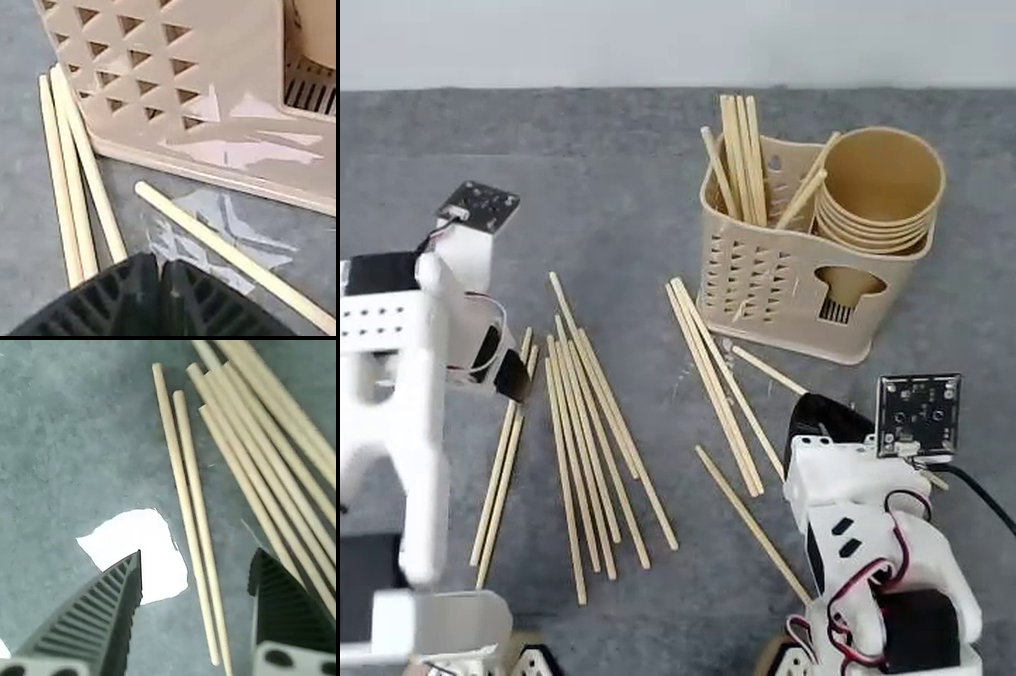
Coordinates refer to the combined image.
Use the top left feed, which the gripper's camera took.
Q: Is the spot at pixel (165,284) nearer the camera than the spot at pixel (262,163) is? Yes or no?
A: yes
Q: How far away does the spot at pixel (61,202) sit from the point where this was shot (centimetres)? Leave out the unit.
A: 26.3
Q: how far away is the spot at pixel (65,90) from the camera in this shot
Give it in centimetres. Leave out the unit.
A: 29.4
Q: Which sits further from the lens, the spot at pixel (91,58) or the spot at pixel (123,179)?
A: spot at pixel (123,179)
Q: i need the depth for the spot at pixel (77,253)
Give it in centimetres. Leave out the unit.
A: 25.1
Q: Can you estimate how far the spot at pixel (123,179) is from the spot at pixel (77,253) (centimetres)? Leave out the unit.
A: 3.8
Q: How much is the distance from the spot at pixel (61,202) to the spot at pixel (262,163) (centimetres)? Leave out the unit.
A: 8.3
